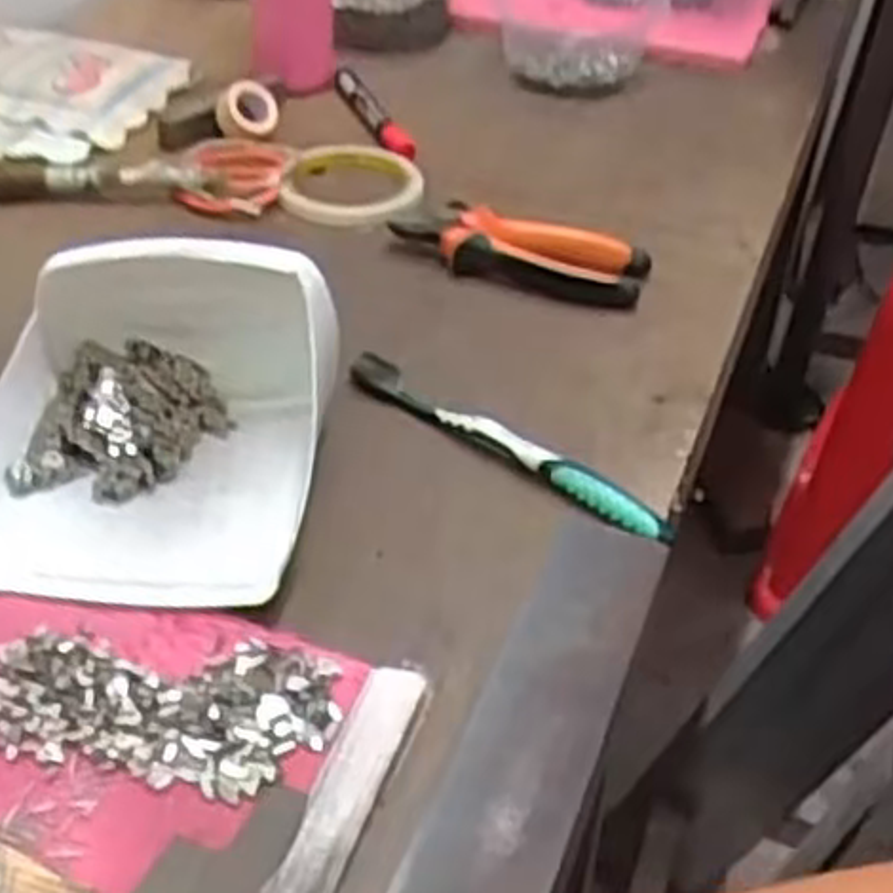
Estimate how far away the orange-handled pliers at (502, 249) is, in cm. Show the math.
Edges: (387, 224), (646, 281)
Real span parallel to the image plane ~ 15.7 cm
Span in the image = sqrt((646 - 387)**2 + (281 - 224)**2) = 265 px
Focal length ~ 1290 px
Depth = focal length * real span / span in the image = 1290 * 15.7 / 265 = 76.4 cm
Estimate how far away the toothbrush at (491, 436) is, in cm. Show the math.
Edges: (354, 363), (672, 535)
Real span parallel to the image plane ~ 17.4 cm
Span in the image = sqrt((672 - 354)**2 + (535 - 363)**2) = 362 px
Depth = focal length * real span / span in the image = 1290 * 17.4 / 362 = 62.0 cm
